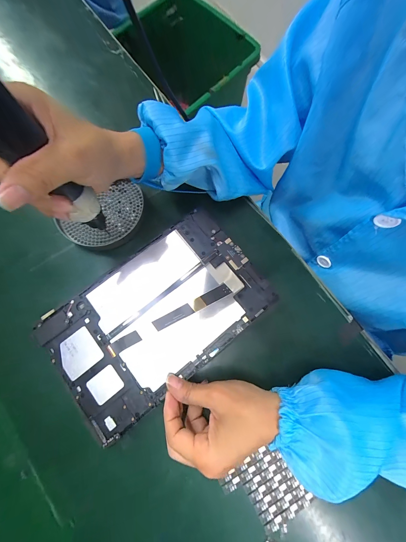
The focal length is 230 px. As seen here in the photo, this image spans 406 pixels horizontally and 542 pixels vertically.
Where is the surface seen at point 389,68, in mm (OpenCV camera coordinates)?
(145, -158, 173)

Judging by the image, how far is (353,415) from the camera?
0.18m

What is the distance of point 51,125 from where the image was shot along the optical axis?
15.9cm

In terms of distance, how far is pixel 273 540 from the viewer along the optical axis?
0.23 meters

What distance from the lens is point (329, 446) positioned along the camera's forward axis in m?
0.18

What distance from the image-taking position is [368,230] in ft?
0.73

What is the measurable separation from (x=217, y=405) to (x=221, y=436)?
22mm

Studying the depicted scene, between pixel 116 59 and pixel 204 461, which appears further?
pixel 116 59

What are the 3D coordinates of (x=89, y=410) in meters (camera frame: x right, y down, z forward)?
(-0.116, 0.142, 0.233)

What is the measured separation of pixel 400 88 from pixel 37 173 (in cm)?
27.4

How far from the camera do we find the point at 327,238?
11.08 inches

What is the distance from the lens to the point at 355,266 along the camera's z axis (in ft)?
0.89

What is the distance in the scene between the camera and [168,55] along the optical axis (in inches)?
24.96

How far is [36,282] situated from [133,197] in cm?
16.3

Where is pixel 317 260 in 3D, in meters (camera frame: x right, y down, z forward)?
(0.160, -0.014, 0.313)

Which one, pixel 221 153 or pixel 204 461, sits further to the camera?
pixel 221 153

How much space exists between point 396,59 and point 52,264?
38.9 cm

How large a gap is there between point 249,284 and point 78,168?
0.649ft

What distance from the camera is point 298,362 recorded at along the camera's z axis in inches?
10.39

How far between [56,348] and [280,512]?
288 mm

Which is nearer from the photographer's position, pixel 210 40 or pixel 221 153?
pixel 221 153

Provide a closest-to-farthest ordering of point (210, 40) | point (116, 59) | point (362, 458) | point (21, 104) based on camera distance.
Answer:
1. point (21, 104)
2. point (362, 458)
3. point (116, 59)
4. point (210, 40)

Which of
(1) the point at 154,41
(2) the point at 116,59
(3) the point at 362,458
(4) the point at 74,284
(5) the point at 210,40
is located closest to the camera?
(3) the point at 362,458
